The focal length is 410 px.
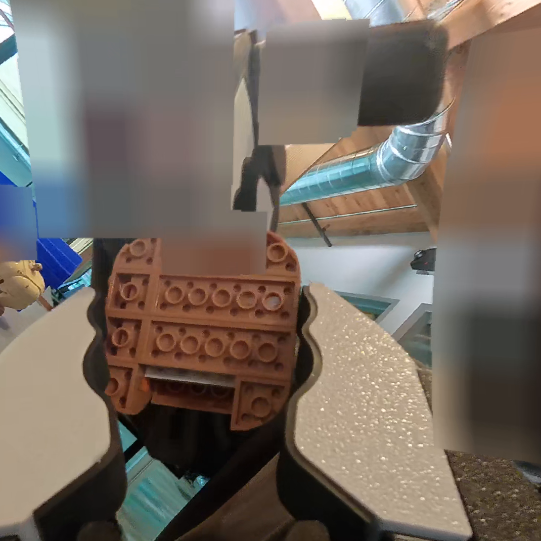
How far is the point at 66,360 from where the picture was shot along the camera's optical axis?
0.085 meters

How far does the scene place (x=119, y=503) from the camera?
0.069 m

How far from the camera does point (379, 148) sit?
253.2cm

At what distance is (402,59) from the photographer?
219 millimetres

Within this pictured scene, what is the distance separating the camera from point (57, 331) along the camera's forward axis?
0.093 m

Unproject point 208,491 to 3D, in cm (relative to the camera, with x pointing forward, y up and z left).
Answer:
(32.9, -19.4, 5.5)

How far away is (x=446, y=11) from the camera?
2469mm

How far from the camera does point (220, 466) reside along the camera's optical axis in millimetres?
357

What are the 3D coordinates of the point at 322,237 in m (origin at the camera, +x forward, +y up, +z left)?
(4.207, 0.281, -0.468)

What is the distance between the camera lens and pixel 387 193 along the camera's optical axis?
3828 mm

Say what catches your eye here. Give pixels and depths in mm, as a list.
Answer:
- brown lego assembly (201, 335): 124 mm
